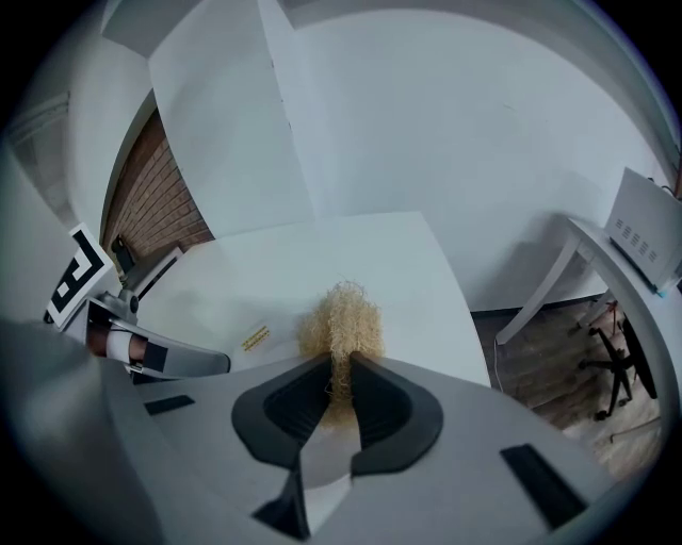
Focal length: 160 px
- the depth at the scrubber seen at column 342, row 326 in centimeters?
= 11.1
- Taking 15 cm as the threshold, is the plate seen at column 240, row 310 beyond it from the camera?
= Yes.
- how far apart the scrubber seen at column 342, row 326 and the plate seen at column 240, row 310
(Unit: centimeters)
= 17.0
